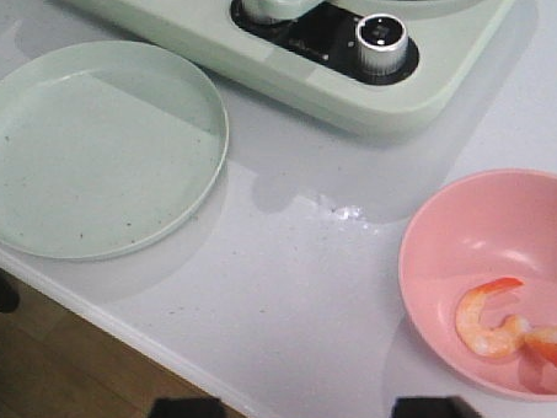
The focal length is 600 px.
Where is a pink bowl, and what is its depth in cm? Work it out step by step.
Pixel: (535, 226)
Edges: (531, 171), (531, 398)
Size in pixels = 398 - 171 = 227 px
Physical size ~ 12.9 cm
Distance = focal length * physical size / size in pixels = 600 * 12.9 / 227 = 34.1 cm
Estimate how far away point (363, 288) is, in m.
0.386
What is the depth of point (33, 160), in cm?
43.1
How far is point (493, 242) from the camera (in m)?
0.375
